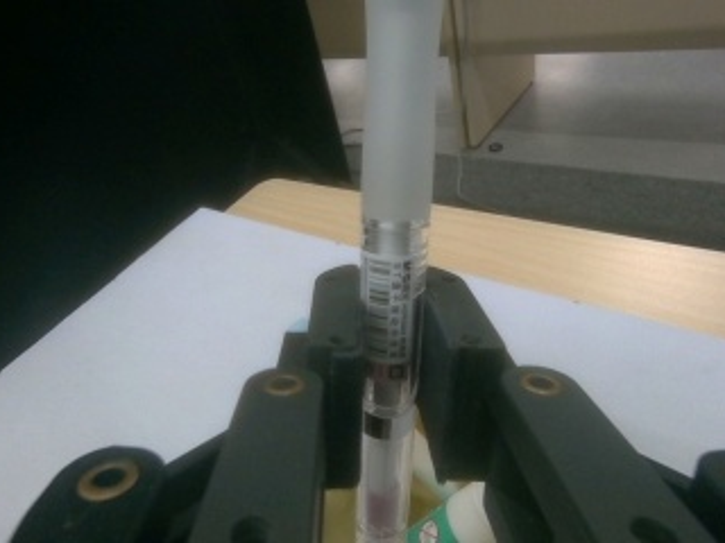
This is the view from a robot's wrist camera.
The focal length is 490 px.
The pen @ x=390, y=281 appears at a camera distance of 8.3 cm.
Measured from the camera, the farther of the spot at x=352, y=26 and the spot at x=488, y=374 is the spot at x=352, y=26.
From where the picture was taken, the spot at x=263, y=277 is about 41.9 cm away.
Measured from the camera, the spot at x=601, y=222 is 138.0 cm away.
